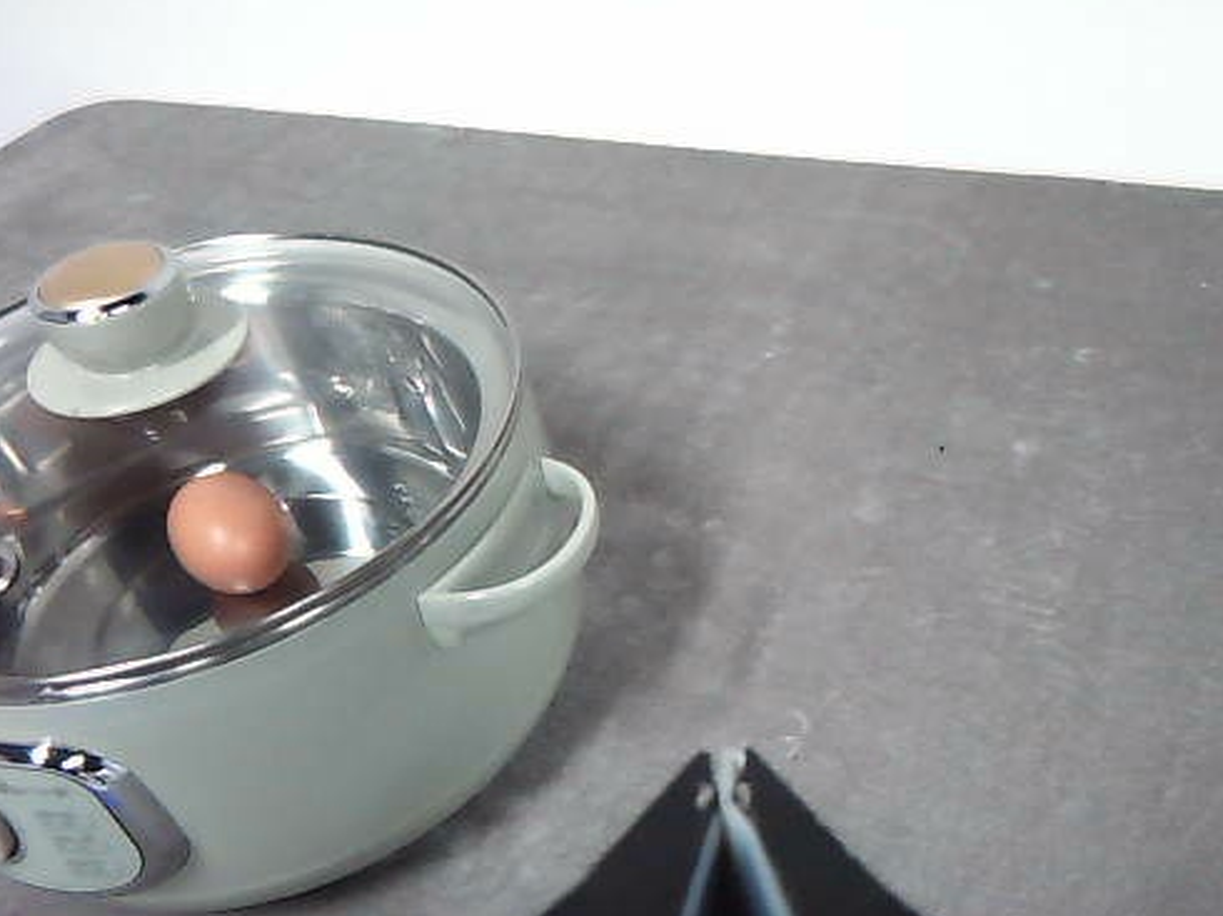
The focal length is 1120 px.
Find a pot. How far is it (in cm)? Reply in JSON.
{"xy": [285, 720], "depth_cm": 32.9}
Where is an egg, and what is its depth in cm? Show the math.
Position in the image: (228, 532)
Endpoints: (185, 487), (278, 580)
Size in the image = √((278 − 185)² + (580 − 487)²) = 132 px
Physical size ≈ 4.7 cm
Distance from the camera = focal length × physical size ÷ size in the image = 1120 × 4.7 ÷ 132 = 39.9 cm
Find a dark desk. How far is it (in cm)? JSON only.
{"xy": [1106, 467], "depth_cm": 53.2}
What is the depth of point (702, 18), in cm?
73.7
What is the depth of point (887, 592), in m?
0.489
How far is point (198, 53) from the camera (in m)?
0.888
